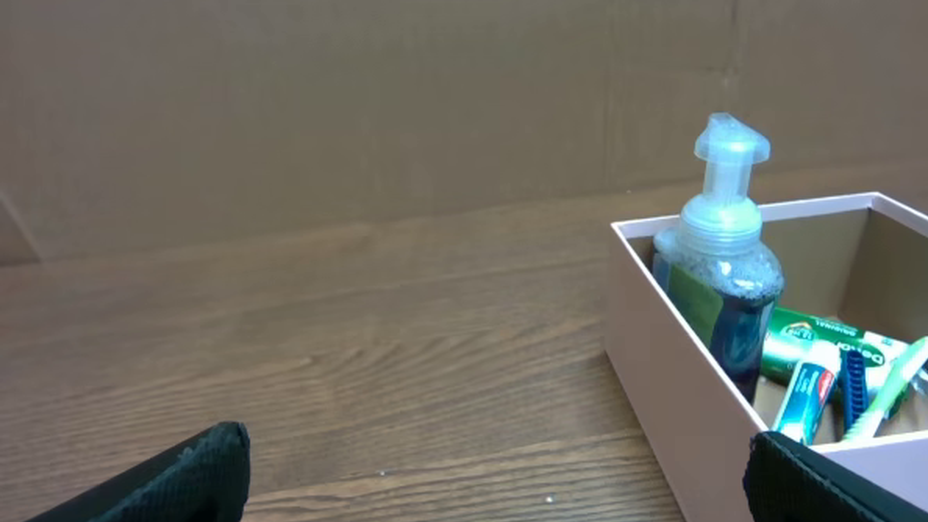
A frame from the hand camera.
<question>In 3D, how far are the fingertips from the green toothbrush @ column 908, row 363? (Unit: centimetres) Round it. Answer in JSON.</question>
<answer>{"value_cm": 31}</answer>
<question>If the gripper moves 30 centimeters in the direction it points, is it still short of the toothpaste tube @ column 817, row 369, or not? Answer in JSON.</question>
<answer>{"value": false}</answer>
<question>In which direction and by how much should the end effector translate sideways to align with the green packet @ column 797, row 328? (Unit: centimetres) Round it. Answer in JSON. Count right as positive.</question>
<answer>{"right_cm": 19}</answer>
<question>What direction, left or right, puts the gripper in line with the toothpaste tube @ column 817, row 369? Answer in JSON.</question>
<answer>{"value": "right"}</answer>
